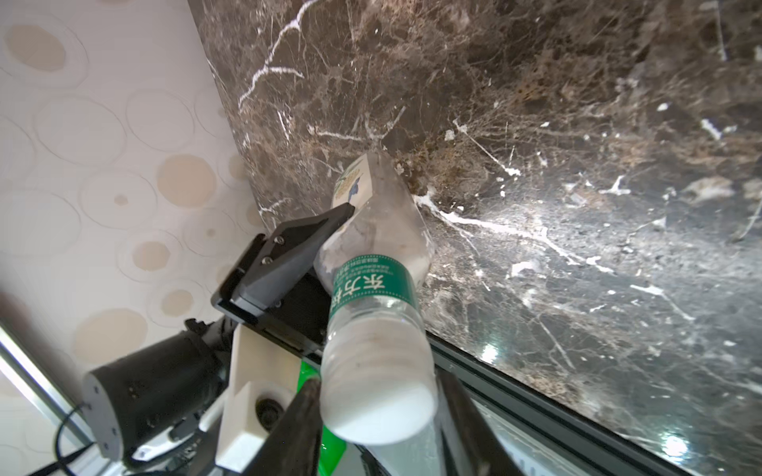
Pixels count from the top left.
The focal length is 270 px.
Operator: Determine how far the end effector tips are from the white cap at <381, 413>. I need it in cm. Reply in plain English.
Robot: It measures 1.0 cm.
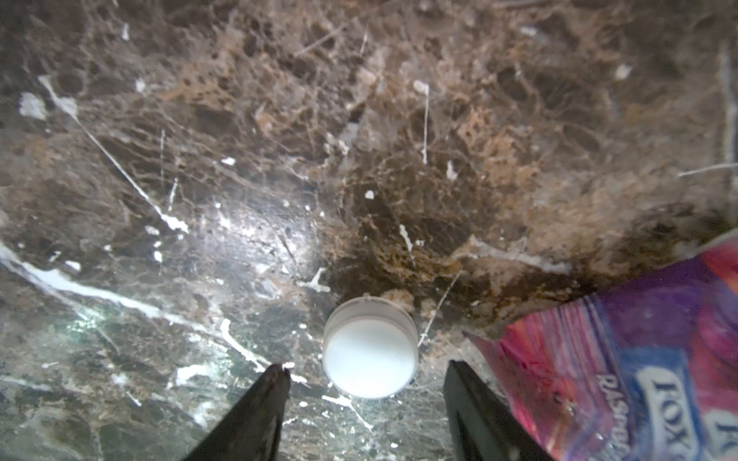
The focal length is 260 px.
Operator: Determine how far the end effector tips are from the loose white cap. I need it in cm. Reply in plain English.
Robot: It measures 1.0 cm.
